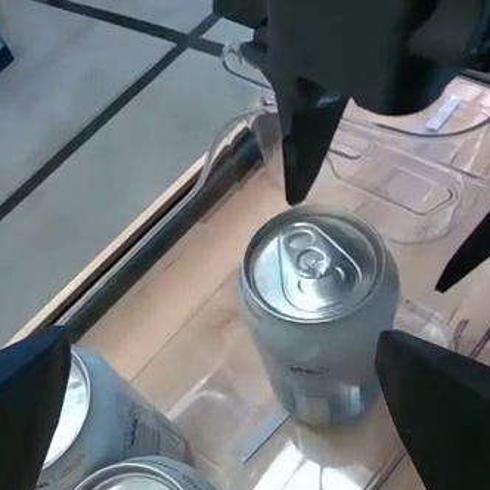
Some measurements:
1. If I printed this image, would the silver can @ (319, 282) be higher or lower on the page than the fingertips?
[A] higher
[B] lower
A
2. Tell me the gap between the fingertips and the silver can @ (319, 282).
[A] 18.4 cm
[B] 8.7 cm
B
